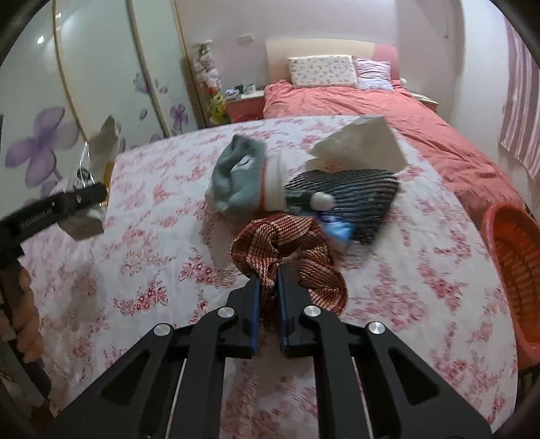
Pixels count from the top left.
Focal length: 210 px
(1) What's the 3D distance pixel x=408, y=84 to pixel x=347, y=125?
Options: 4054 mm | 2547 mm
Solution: 2547 mm
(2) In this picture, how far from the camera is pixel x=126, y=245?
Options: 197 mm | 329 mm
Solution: 197 mm
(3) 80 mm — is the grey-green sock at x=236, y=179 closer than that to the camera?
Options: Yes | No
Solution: No
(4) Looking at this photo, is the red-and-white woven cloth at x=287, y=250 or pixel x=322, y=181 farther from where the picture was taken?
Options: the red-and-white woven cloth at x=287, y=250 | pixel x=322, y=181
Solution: pixel x=322, y=181
